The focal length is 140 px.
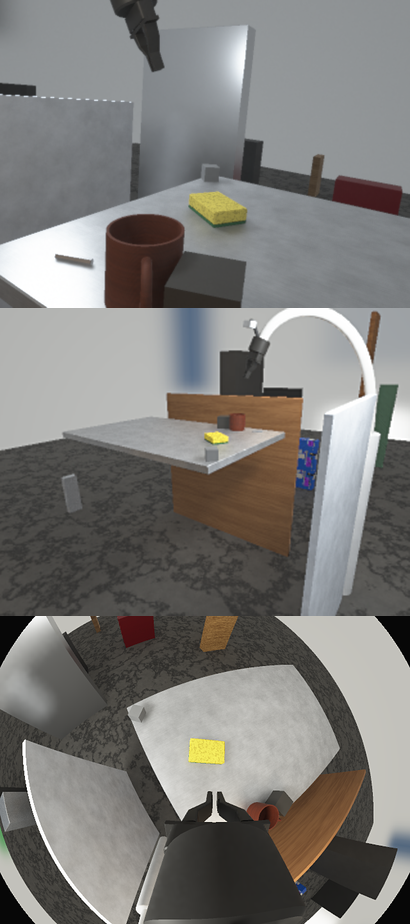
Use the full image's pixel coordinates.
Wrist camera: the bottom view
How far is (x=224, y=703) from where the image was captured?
0.484 metres

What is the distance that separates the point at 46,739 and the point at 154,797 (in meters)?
1.718

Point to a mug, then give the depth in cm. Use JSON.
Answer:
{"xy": [265, 813], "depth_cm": 46.4}

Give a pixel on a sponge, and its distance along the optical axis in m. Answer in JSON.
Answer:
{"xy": [206, 751], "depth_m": 0.423}

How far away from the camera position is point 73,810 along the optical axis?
333 mm

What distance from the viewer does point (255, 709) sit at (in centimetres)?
50.7

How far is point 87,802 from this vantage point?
440 millimetres

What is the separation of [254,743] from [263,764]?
0.078m

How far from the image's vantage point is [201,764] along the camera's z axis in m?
0.447

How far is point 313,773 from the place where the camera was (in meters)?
0.533

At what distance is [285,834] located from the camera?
0.574m

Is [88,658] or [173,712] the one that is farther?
[88,658]

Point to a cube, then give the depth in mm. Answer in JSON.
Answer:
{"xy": [280, 801], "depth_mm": 414}

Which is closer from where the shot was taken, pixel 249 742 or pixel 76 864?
pixel 76 864

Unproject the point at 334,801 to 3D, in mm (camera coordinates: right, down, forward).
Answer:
(669, 163, 506)

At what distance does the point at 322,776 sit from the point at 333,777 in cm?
12.6

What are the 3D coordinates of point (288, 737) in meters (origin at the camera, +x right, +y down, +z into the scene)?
(0.359, -0.141, 0.524)

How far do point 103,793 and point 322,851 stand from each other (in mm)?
1012

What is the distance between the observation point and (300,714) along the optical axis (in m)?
0.558

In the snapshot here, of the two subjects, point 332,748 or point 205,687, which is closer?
point 205,687
